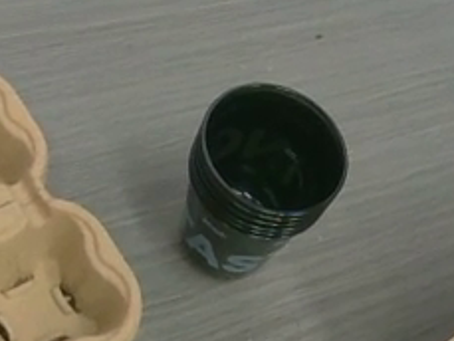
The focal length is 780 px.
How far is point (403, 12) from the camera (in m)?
0.71
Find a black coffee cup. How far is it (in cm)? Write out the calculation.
Location: (270, 153)
Opposite edges: (194, 256), (310, 101)
Size in pixels = √((310 - 194)² + (256 - 101)²) = 194 px
Physical size ≈ 12.5 cm
Distance from the camera = focal length × physical size / size in pixels = 780 × 12.5 / 194 = 50.3 cm
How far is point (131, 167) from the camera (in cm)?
55.9
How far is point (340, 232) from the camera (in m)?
0.59
